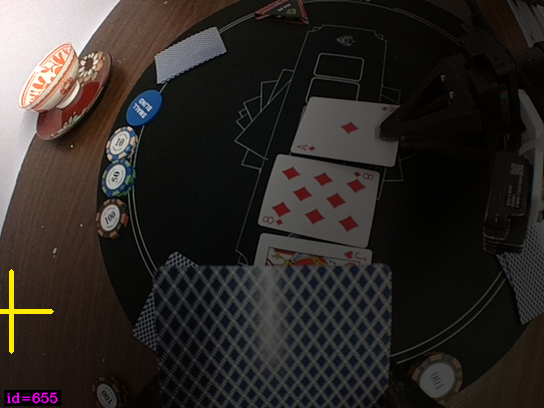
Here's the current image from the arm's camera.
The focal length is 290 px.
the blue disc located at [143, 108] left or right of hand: left
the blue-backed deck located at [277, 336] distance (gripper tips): 41 millimetres
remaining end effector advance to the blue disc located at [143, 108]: 238 millimetres
